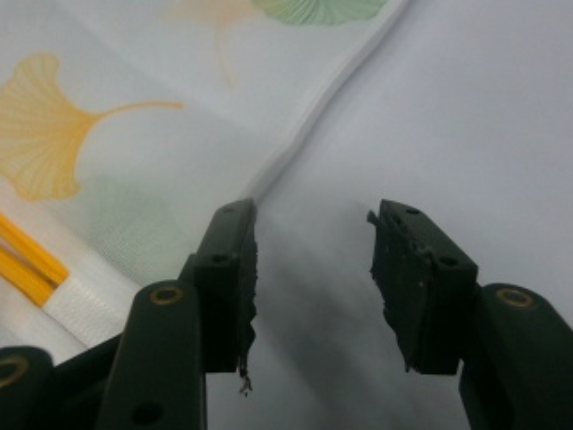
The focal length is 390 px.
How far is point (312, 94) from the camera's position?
160 millimetres

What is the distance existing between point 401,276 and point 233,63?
121mm

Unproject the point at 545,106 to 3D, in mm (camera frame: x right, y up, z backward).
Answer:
(106, 45, -161)

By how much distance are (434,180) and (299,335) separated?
0.077 metres

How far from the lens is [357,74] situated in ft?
0.540

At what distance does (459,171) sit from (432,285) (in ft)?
0.292

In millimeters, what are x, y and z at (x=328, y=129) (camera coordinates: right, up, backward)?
(17, 34, -155)

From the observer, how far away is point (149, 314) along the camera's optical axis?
6.5cm

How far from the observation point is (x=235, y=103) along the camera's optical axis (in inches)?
6.38

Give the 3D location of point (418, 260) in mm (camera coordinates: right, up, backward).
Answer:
(27, -9, -81)

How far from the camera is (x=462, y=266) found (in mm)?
75

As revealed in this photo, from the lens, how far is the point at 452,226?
142 mm

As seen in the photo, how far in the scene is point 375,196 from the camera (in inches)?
5.61

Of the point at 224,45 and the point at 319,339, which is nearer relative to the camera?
the point at 319,339

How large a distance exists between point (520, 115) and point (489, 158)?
2.6 centimetres

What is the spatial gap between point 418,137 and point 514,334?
0.106m

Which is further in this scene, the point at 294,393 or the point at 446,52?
the point at 446,52

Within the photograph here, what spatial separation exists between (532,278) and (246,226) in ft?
0.348

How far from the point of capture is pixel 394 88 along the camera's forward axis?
164mm

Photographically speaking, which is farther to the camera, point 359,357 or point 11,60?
point 11,60

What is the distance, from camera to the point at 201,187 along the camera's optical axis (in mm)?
144
